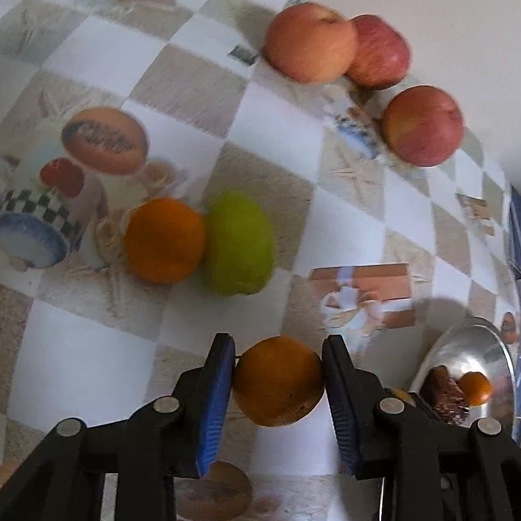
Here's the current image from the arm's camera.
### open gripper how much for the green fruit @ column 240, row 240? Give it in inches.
1.3 in.

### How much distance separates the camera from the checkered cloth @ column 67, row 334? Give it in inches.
5.2 in.

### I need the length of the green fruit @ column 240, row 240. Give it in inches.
1.9 in.

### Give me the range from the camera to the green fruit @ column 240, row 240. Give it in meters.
0.150 m.

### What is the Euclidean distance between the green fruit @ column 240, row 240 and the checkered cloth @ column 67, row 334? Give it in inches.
3.8 in.

